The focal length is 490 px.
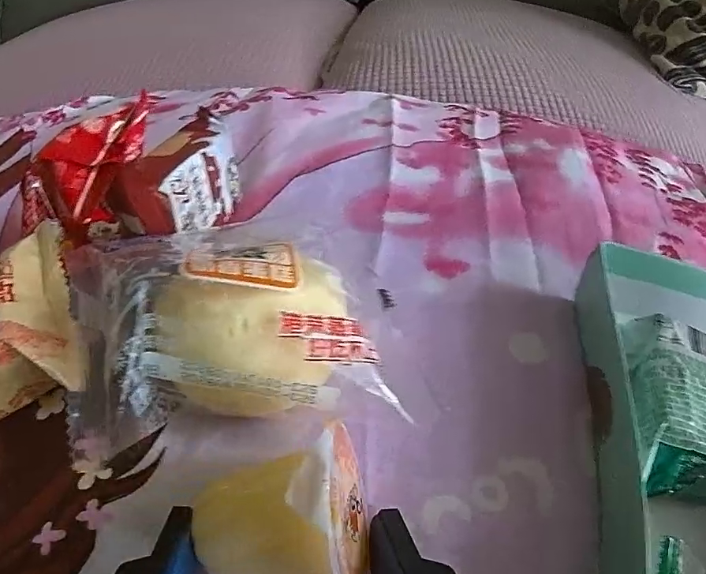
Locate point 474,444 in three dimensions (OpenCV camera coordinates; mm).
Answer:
(37, 45, 136)

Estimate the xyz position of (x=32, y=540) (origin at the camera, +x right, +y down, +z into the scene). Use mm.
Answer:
(-94, 71, 105)

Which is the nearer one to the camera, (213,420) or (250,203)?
(213,420)

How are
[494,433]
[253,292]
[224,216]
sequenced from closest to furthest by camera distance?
[253,292], [494,433], [224,216]

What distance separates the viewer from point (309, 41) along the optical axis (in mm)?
530

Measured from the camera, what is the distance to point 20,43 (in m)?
0.62

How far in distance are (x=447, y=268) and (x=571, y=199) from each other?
9.6 cm

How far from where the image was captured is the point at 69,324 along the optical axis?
135mm

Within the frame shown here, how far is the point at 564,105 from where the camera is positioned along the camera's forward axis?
347mm

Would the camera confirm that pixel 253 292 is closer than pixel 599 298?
Yes

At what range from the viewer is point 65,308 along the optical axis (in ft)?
0.45

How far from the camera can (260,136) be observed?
26.1 cm

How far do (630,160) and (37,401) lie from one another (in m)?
0.36

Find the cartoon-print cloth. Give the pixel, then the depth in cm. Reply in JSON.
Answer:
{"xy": [469, 340], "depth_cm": 16.4}

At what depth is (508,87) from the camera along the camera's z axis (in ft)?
1.19

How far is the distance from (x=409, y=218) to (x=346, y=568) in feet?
0.50

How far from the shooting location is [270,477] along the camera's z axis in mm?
99

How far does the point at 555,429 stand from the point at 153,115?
0.29 metres
